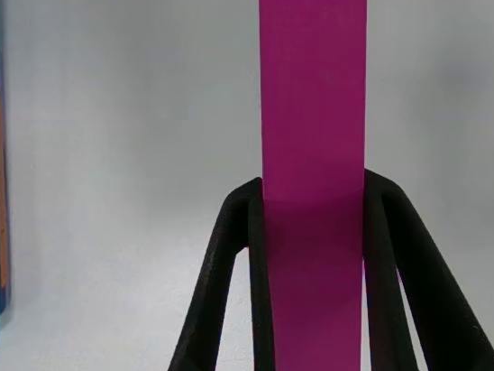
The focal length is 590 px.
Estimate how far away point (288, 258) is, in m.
0.12
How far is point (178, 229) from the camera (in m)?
0.19
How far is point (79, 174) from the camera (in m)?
0.18
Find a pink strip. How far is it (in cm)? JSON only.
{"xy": [312, 24], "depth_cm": 11.1}
